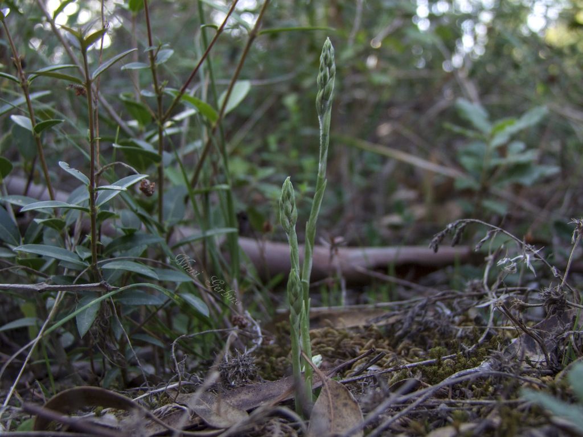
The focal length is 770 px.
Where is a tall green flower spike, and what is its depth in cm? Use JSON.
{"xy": [288, 227], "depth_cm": 34.5}
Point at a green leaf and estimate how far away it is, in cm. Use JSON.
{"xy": [51, 252], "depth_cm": 38.0}
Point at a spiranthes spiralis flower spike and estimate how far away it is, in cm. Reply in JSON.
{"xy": [325, 78], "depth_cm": 34.4}
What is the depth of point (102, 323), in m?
0.398
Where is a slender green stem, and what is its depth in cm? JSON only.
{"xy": [321, 187], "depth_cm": 35.2}
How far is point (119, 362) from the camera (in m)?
0.422
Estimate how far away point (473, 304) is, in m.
0.460
